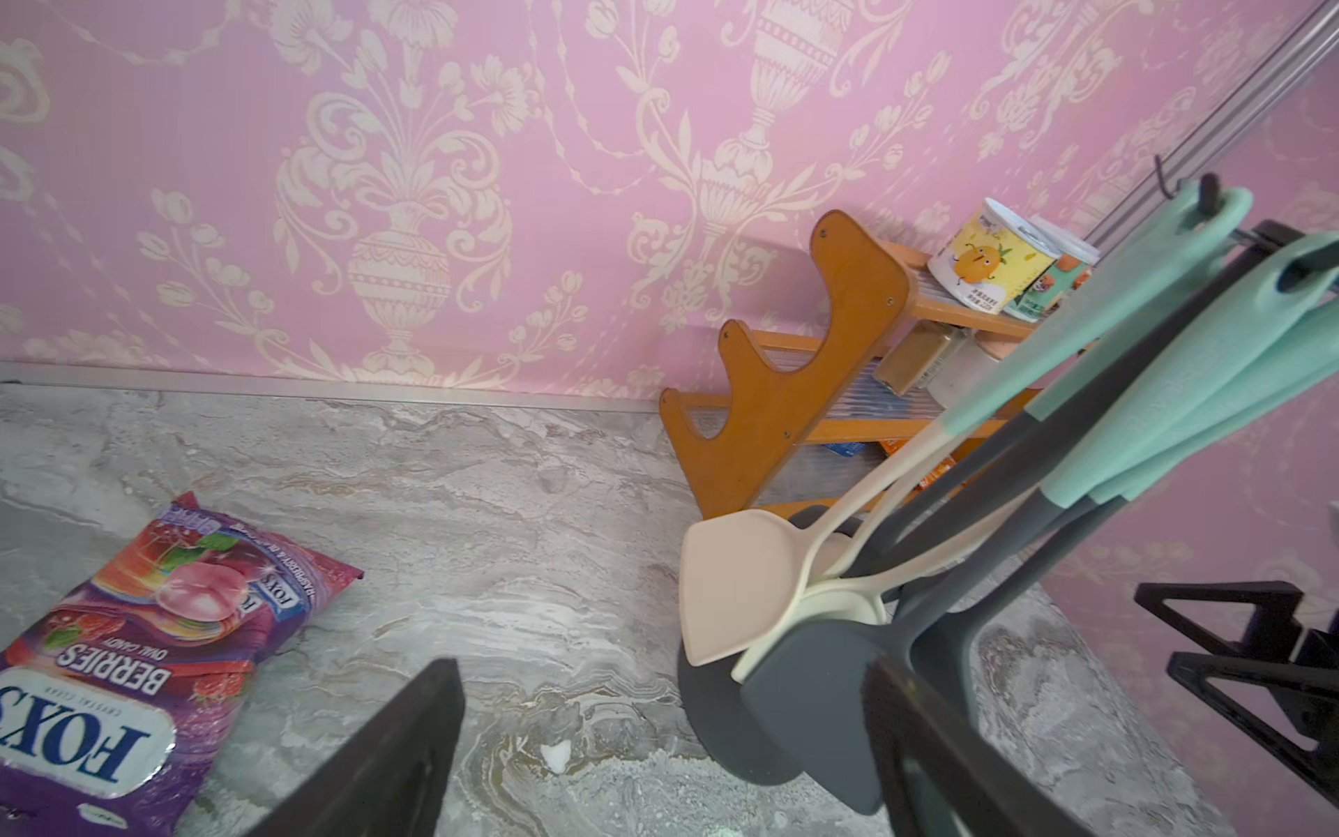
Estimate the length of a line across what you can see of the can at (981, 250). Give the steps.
Physical span ≈ 7.0 cm
Opposite edges: (959, 229), (1024, 289)
Apparent span = √((1024 - 959)² + (289 - 229)²) = 88 px
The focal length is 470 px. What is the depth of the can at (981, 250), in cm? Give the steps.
Depth = focal length · physical span / apparent span = 470 · 7.0 / 88 = 37.4 cm
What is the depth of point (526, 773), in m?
0.313
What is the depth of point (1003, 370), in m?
0.200
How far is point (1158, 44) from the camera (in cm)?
48.9
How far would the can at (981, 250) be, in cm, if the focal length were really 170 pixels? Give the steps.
Depth = focal length · physical span / apparent span = 170 · 7.0 / 88 = 13.5 cm
